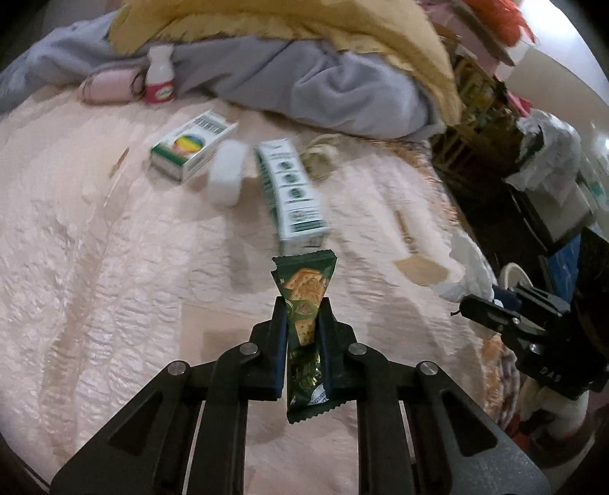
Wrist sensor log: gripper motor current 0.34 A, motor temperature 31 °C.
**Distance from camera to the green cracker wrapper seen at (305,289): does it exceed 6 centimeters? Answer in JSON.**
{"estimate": true}

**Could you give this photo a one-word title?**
Bedtop

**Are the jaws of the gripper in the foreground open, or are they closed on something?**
They are closed on something, pinching it between the two black fingers.

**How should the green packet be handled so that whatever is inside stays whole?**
Hold it with a light grip and avoid squeezing or bending it, since the contents could crumble.

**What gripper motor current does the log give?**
The log gives a gripper motor current of 0.34 A.

